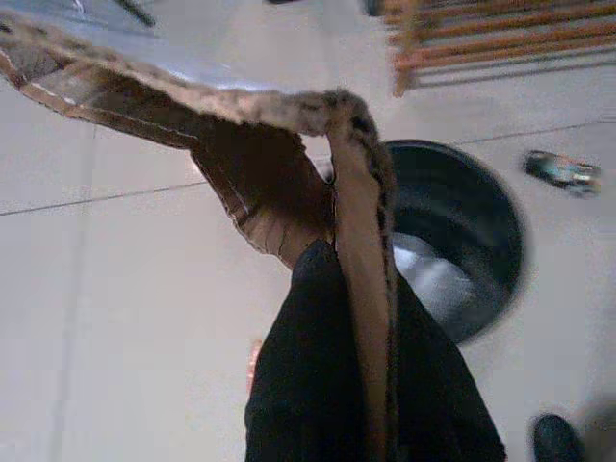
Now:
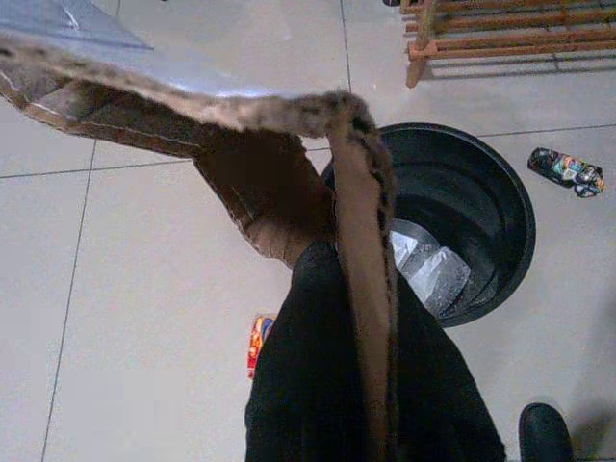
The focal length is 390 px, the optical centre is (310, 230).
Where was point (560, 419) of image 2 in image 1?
[570, 427]
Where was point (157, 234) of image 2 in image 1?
[154, 258]
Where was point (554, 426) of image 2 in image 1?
[565, 434]
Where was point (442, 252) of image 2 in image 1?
[440, 265]
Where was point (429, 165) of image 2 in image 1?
[419, 176]
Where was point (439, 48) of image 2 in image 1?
[425, 56]
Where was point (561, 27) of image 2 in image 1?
[546, 27]
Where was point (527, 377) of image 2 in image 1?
[534, 385]
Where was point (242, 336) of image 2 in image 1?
[243, 357]
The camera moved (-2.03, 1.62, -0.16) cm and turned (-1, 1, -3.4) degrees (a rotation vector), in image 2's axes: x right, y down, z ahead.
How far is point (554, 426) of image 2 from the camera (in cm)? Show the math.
In image 1: (565, 434)
Lens distortion: small
Corrected for the turn = (565, 434) rotated by (1, -1, 3.4) degrees = (541, 437)
Shift in x = 541 − 554 = -13 px
Pixels from centre = 541 − 310 = 231 px
Depth = (focal length × move right − pixels from centre × move ahead) / shift = (390 × (-2.03) − 231 × (-0.16)) / (-13) = (-791.7 − (-36.96)) / (-13) = -754.74 / (-13) = 58.1 cm
